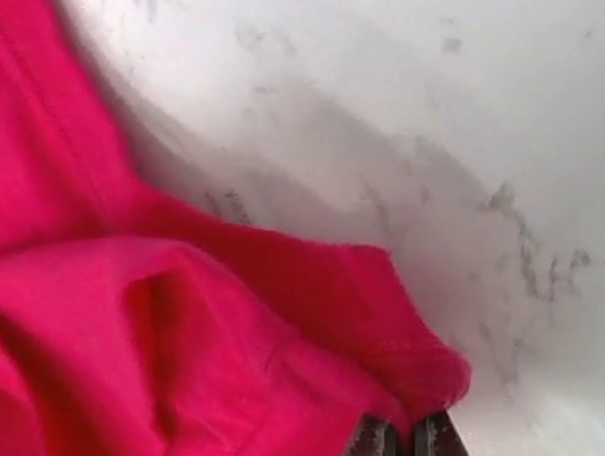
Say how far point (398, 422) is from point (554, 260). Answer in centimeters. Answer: 4.4
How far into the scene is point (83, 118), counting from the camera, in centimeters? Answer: 20.0
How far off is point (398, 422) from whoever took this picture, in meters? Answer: 0.128
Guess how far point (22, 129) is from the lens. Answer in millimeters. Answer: 210
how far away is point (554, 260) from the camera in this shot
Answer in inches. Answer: 5.5
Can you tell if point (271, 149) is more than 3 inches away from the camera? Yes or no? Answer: Yes.
